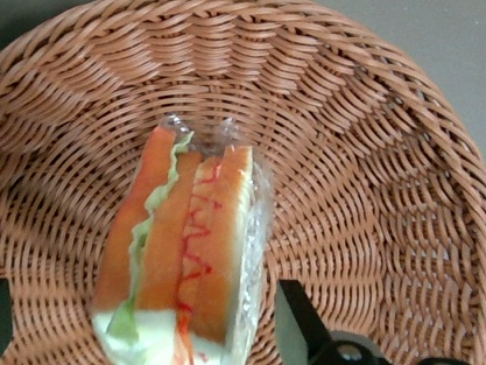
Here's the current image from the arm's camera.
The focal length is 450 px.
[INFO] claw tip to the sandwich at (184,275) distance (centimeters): 3.2
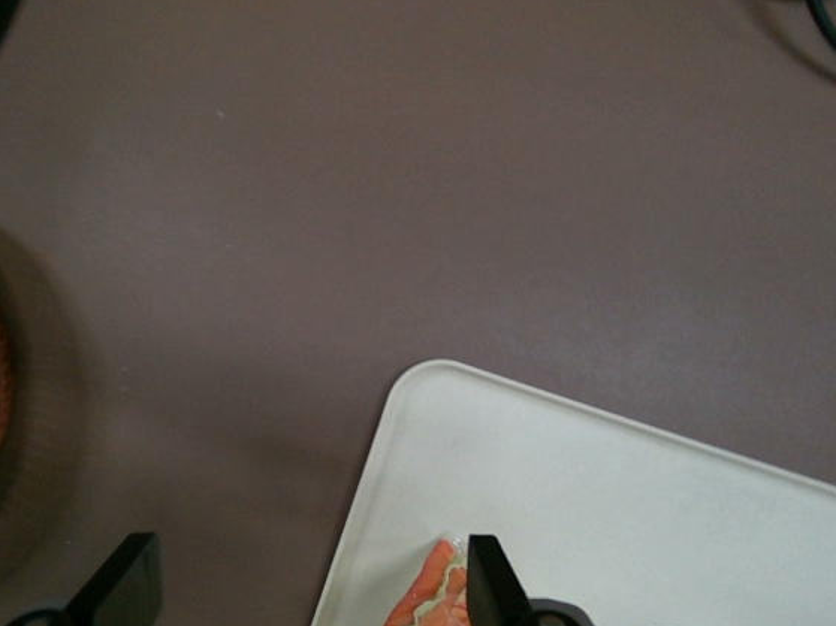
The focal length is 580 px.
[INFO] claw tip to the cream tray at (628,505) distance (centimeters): 25.2
